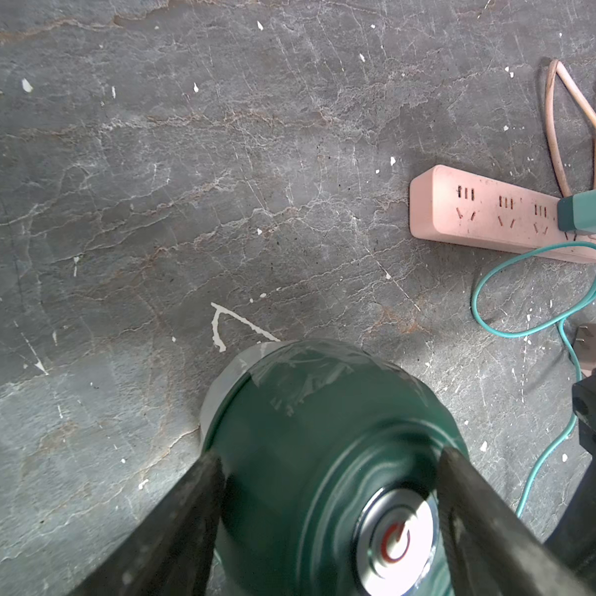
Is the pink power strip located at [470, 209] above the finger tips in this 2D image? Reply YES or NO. YES
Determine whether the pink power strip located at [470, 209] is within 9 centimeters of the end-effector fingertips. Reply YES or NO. NO
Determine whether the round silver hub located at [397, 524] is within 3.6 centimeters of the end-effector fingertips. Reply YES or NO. YES
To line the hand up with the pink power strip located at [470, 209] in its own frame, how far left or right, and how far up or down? 9.9 centimeters to the right / 2.7 centimeters up
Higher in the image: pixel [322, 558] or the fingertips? the fingertips
